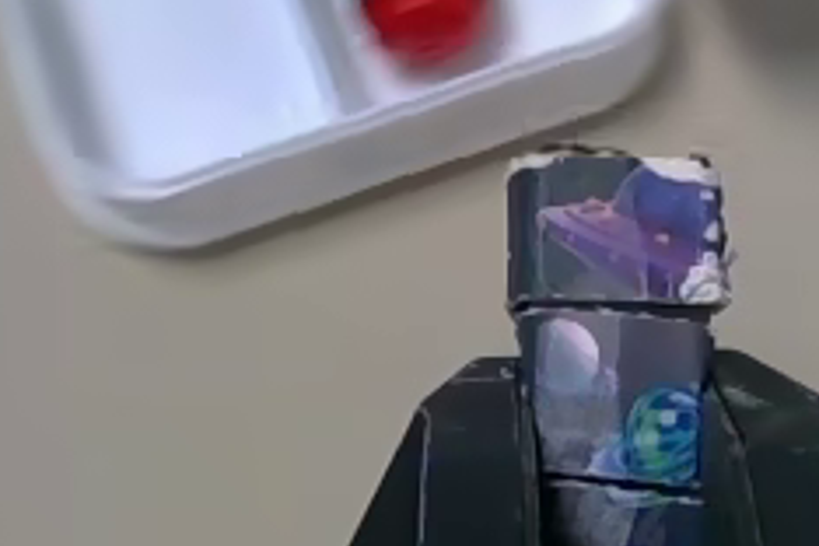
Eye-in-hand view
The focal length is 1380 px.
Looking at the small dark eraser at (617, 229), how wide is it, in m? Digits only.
0.012
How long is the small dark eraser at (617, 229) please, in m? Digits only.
0.018
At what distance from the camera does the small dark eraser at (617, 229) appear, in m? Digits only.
0.113
